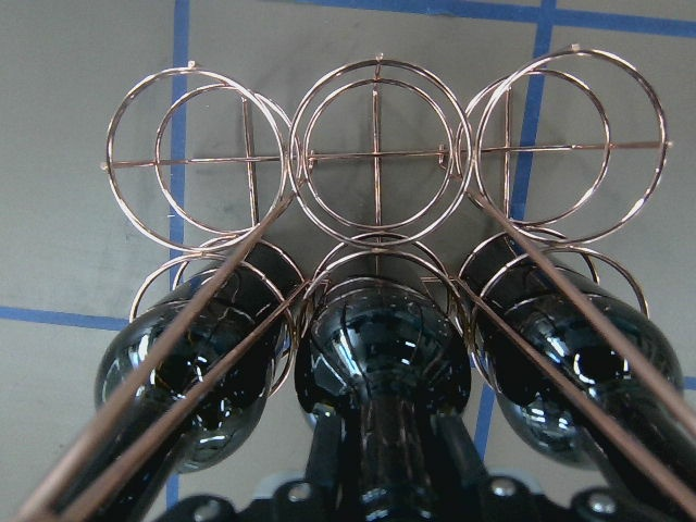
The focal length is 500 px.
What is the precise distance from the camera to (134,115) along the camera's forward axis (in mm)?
346

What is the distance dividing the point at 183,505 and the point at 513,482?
0.072 metres

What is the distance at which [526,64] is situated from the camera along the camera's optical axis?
324mm

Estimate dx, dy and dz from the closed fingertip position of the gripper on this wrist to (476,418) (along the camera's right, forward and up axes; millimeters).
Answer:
(82, 220, -61)

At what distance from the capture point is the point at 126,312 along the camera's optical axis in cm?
37.8

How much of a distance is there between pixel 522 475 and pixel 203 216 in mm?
311

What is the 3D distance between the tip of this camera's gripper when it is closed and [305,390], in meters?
0.046

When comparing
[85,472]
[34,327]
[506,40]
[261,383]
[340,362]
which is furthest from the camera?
[34,327]

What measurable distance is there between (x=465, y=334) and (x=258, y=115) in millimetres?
198

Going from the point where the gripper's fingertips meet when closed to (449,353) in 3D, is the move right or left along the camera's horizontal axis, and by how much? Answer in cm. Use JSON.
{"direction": "right", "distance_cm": 2.5}

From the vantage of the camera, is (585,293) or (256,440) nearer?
(585,293)

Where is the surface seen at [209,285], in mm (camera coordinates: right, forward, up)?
(-68, 234, -13)

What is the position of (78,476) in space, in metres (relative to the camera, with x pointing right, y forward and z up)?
(-0.079, 0.143, -0.063)

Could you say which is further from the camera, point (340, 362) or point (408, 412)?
point (340, 362)

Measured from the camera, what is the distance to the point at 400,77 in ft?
1.086

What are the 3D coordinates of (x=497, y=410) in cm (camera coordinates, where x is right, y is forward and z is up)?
(10.7, 37.8, -11.5)

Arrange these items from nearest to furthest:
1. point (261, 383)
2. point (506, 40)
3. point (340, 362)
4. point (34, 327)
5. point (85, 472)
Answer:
point (85, 472), point (340, 362), point (261, 383), point (506, 40), point (34, 327)

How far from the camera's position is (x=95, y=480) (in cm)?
14.3

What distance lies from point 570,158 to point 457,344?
205 millimetres

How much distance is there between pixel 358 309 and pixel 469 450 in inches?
3.00

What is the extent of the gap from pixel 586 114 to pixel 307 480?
1.006 feet

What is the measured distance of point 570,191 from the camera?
341 millimetres

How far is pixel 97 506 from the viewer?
135mm

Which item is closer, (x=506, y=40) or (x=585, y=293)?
(x=585, y=293)

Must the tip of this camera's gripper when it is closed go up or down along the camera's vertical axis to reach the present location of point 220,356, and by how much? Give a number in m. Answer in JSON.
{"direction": "up", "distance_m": 0.020}

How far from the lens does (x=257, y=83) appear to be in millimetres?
336

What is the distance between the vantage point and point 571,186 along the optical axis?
0.340m
